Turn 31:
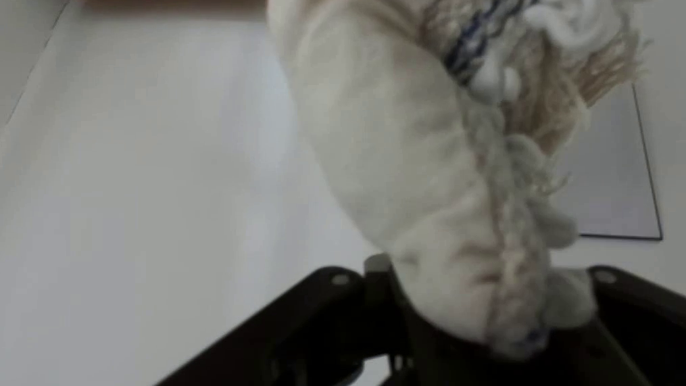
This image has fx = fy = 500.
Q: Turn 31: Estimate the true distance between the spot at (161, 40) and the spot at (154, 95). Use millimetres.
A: 156
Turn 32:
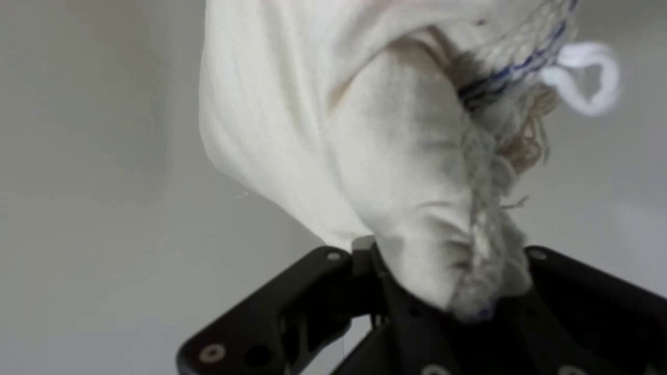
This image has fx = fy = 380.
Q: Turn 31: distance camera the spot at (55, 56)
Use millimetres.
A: 1076
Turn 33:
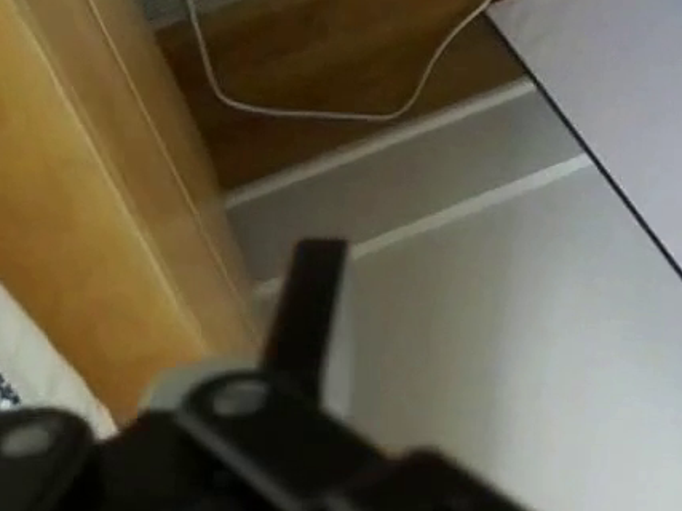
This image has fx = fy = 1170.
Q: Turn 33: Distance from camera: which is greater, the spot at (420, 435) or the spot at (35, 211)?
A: spot at (420, 435)
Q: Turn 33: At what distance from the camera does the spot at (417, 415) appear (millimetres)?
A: 1083
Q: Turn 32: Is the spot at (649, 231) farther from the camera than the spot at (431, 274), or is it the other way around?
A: spot at (649, 231)
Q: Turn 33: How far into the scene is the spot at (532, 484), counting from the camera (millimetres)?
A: 993
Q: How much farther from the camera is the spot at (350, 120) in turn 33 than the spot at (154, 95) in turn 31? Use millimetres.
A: 392
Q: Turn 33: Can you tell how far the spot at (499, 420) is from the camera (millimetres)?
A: 1052
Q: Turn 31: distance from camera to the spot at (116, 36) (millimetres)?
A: 1094
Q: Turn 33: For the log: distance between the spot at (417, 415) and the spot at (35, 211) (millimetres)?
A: 646
